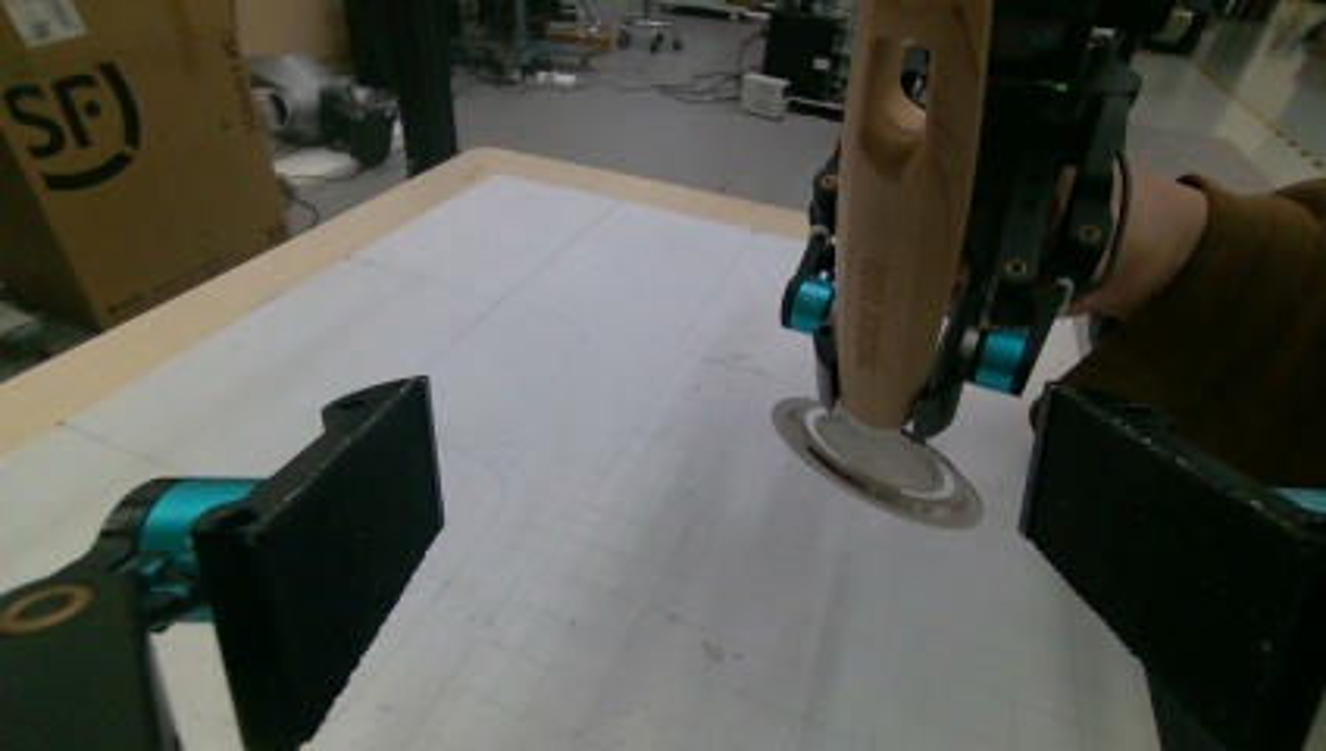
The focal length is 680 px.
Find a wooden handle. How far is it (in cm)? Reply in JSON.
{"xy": [908, 145], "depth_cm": 11.9}
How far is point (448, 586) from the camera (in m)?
0.281
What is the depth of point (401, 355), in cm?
40.3
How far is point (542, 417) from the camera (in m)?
0.369
